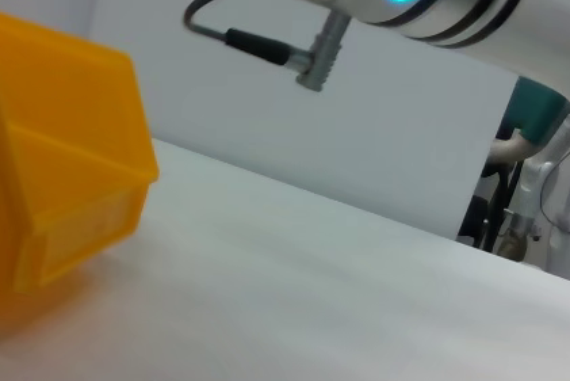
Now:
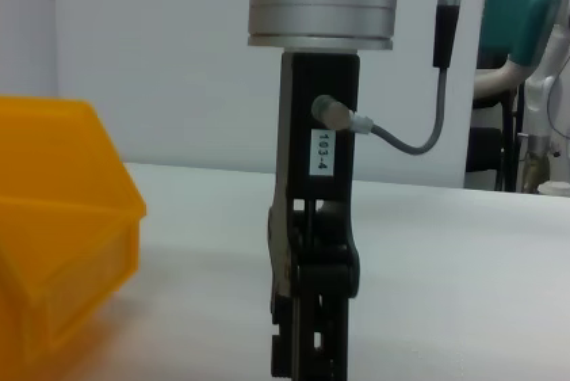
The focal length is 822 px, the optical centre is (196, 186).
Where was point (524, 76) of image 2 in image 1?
[527, 154]
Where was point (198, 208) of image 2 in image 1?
[198, 192]
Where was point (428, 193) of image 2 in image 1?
[422, 236]
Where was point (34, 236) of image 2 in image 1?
[42, 174]
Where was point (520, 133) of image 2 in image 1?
[506, 209]
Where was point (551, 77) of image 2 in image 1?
[551, 163]
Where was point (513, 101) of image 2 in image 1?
[508, 176]
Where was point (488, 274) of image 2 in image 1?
[467, 326]
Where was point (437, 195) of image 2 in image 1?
[431, 241]
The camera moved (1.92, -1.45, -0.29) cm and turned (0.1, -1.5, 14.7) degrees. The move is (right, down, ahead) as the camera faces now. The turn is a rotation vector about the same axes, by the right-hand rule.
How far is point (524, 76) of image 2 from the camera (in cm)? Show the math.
Match in image 1: (527, 154)
Lens distortion: small
With the camera's turn undone = (527, 154) rotated by (-0.1, 1.5, -14.7) degrees = (533, 68)
Parallax in x = 533 - 524 = 9 px, too small to triangulate
Estimated depth ≈ 146.1 cm
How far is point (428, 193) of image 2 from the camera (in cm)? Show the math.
Match in image 1: (422, 236)
Lens distortion: small
With the camera's turn undone = (422, 236) rotated by (-0.1, 1.5, -14.7) degrees = (451, 176)
Parallax in x = 451 - 428 = 23 px
Pixels from centre = 451 - 196 = 255 px
Depth = (focal length * move right - pixels from centre * move ahead) / parallax = (822 * 1.92 - 255 * (-0.29)) / 23 = (1578.24 - (-73.95)) / 23 = 1652.19 / 23 = 71.8 cm
